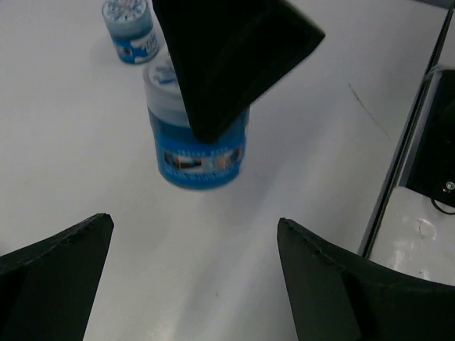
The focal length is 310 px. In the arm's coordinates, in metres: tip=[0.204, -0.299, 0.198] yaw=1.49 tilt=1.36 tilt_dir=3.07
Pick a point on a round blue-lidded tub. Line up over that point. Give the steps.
Round blue-lidded tub: pixel (127, 17)
Spot straight below the gripper: (204, 288)
Gap right in the picture ≈ -0.100 m
Gap up in the picture ≈ 0.327 m
Picture right, in the arm's axes = (cos(yaw), sin(yaw)) = (cos(1.49), sin(1.49)) = (0.081, 0.997)
Picture up, in the arm's axes = (-sin(yaw), cos(yaw)) = (-0.997, 0.081)
Move = gap right · picture right + gap up · picture up = -0.100 · (0.081, 0.997) + 0.327 · (-0.997, 0.081) = (-0.334, -0.073) m
Target = tip + move = (0.204, -0.299) + (-0.334, -0.073) = (-0.130, -0.372) m
Length of the move = √((-0.334)² + (-0.073)²) = 0.342 m
Lined up to begin with (within 0.02 m)? 0.342 ≥ 0.02, so no
